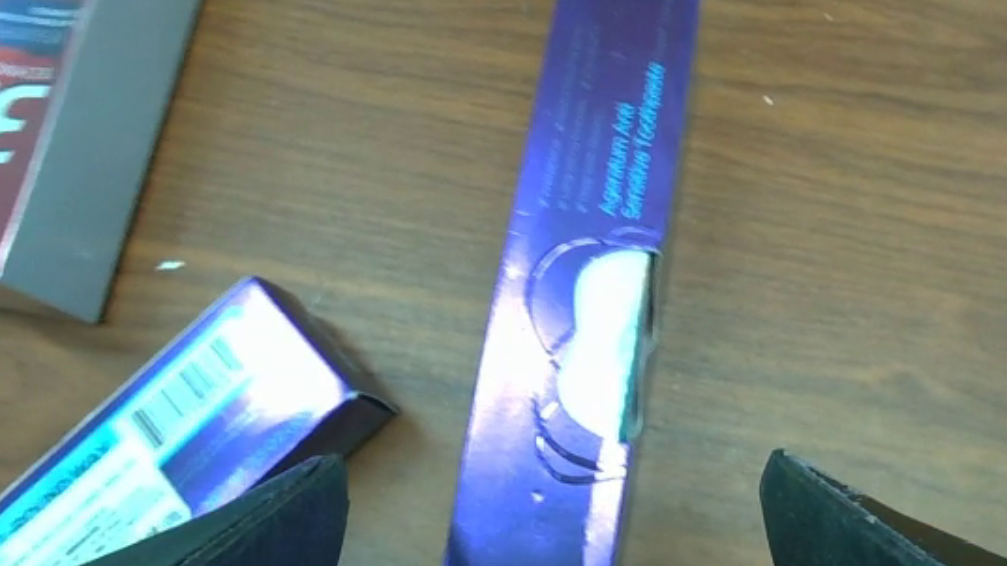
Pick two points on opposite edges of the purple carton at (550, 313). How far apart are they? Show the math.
Physical span ≈ 4.1 cm
Endpoints: (491, 304), (652, 330)
Span in pixels = √((652 - 491)² + (330 - 304)²) = 163 px
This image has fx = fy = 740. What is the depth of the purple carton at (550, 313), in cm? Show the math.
Depth = focal length · physical span / span in pixels = 740 · 4.1 / 163 = 18.6 cm
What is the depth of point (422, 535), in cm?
22.1
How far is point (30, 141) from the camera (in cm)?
21.7
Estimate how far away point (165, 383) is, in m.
0.20
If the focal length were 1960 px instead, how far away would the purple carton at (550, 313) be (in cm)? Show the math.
Depth = focal length · physical span / span in pixels = 1960 · 4.1 / 163 = 49.3 cm
